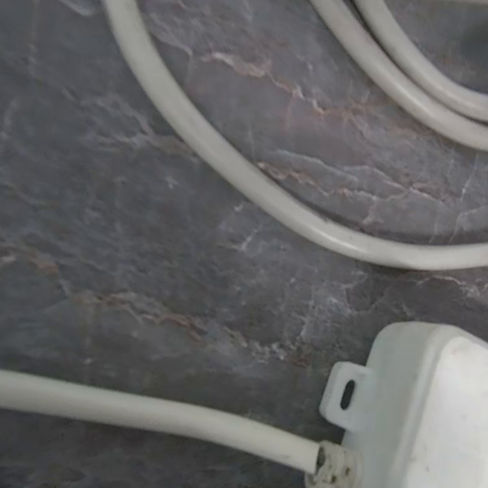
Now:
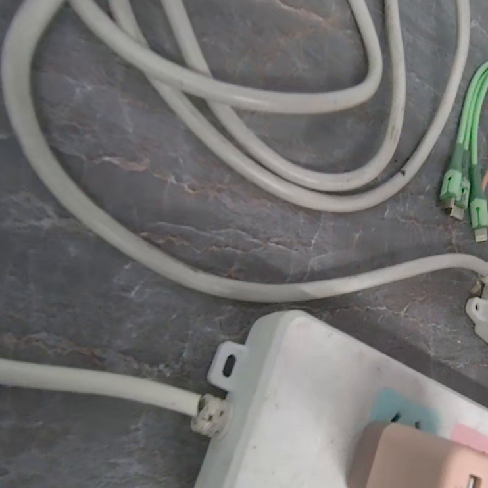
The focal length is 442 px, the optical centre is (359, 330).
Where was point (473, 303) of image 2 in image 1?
out of view
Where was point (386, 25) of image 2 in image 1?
out of view
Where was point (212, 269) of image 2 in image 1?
[341, 220]
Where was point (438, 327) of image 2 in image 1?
out of view
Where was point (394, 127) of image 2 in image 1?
out of view
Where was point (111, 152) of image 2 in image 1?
[224, 47]
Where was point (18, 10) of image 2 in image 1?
out of view
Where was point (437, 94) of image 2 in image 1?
out of view
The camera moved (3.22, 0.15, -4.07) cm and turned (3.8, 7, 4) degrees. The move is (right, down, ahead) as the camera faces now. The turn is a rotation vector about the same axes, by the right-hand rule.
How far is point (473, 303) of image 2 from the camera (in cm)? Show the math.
In image 1: out of view, so can't triangulate
Depth ~ 23.2 cm
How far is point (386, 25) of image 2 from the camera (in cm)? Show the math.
In image 1: out of view, so can't triangulate
Depth ~ 21.4 cm
